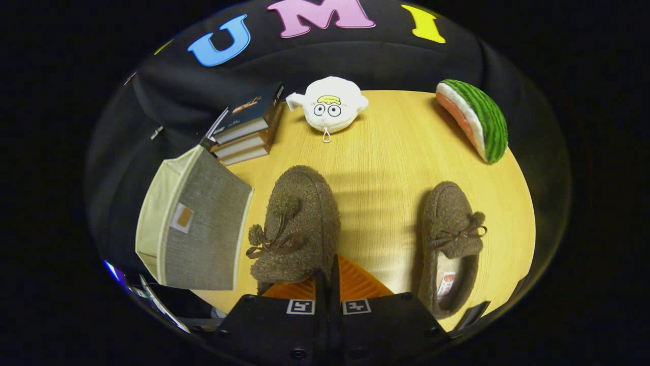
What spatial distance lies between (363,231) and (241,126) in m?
0.359

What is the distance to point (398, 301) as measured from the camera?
0.190 feet

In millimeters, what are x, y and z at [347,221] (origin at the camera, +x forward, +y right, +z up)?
(276, 31, -63)

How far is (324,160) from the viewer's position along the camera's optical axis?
0.365 meters

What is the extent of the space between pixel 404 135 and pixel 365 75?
41.8cm

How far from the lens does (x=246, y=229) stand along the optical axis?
0.313m

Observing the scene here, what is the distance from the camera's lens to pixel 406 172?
300 mm

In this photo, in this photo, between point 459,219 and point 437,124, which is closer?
point 459,219

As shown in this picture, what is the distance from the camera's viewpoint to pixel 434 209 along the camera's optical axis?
0.609 ft

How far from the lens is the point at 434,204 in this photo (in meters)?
0.190

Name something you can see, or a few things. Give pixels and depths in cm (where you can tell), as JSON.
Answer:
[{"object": "watermelon toy", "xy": [478, 119]}, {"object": "white plush", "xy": [329, 103], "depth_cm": 33.1}, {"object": "box", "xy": [195, 226], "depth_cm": 19.4}, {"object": "bare wooden table", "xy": [385, 153], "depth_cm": 33.7}]

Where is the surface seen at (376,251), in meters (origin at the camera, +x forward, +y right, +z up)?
(0.237, 0.074, -0.111)

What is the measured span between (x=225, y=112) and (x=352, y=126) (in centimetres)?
41.0

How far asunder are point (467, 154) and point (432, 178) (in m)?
0.148

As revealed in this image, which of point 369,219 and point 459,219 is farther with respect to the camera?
point 369,219

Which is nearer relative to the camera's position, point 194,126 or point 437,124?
point 437,124

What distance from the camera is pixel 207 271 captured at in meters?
0.193

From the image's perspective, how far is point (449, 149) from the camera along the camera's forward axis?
0.303 meters
